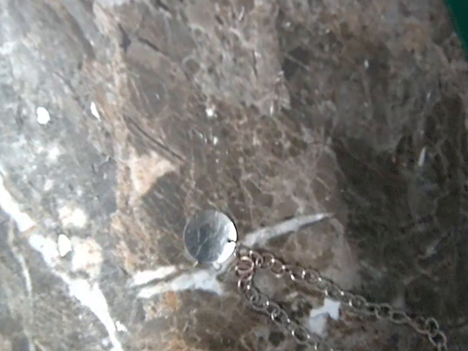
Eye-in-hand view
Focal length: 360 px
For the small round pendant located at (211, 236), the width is 1.8 centimetres.
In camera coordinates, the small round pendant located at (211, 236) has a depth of 12.5 centimetres.
